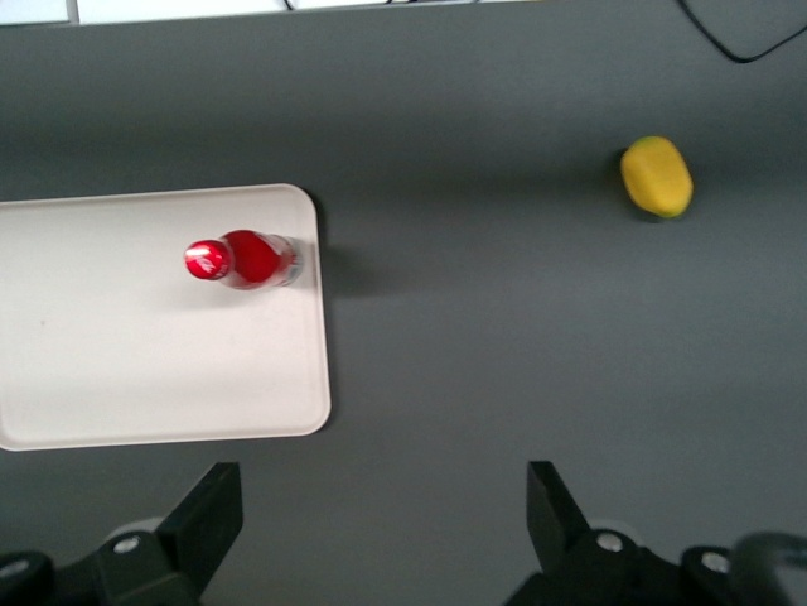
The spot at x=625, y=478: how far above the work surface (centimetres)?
0.0 cm
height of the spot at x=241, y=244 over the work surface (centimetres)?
13.7 cm
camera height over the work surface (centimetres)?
52.0 cm
